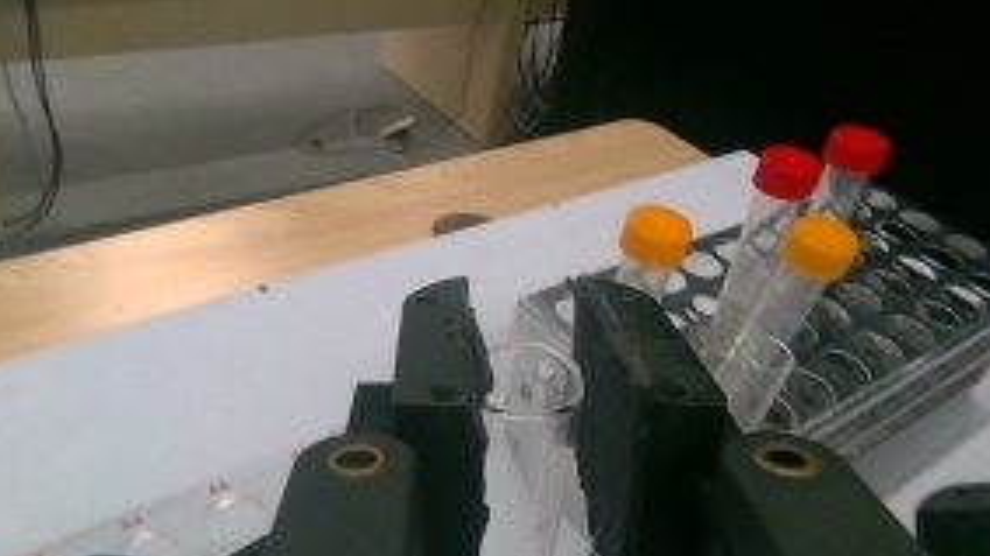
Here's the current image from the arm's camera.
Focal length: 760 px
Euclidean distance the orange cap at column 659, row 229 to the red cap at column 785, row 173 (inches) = 2.5
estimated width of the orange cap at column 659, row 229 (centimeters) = 2.0
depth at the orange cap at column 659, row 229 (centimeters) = 23.4
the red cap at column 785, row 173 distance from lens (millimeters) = 261
